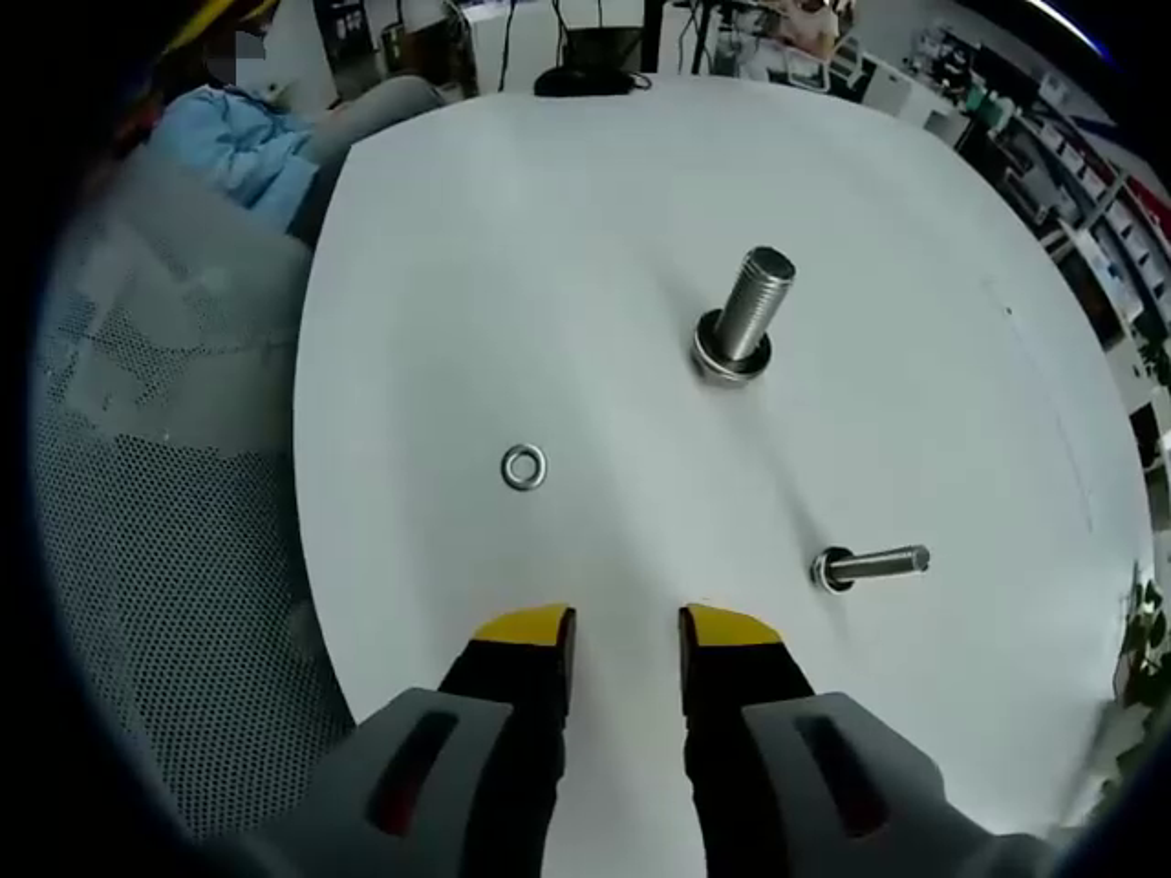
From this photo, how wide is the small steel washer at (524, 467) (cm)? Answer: Somewhere near 2.0 cm.
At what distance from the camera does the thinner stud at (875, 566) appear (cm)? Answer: Maybe 10.5 cm.
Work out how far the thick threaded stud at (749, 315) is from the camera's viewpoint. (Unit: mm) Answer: The depth is 134 mm.
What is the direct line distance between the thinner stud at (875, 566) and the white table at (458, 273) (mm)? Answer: They're about 243 mm apart.
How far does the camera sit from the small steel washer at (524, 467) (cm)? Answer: 15.6 cm or so.
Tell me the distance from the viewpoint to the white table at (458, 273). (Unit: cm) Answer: 19.5 cm, roughly.
